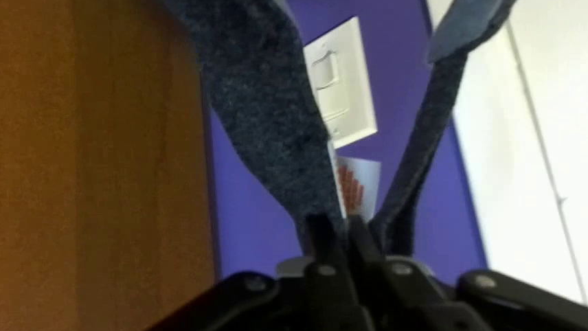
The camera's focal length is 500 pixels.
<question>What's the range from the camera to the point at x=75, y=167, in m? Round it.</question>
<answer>0.48 metres</answer>
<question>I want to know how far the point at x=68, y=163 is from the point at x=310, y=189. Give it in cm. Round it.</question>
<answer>38 centimetres</answer>
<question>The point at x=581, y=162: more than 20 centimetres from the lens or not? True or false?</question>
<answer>true</answer>
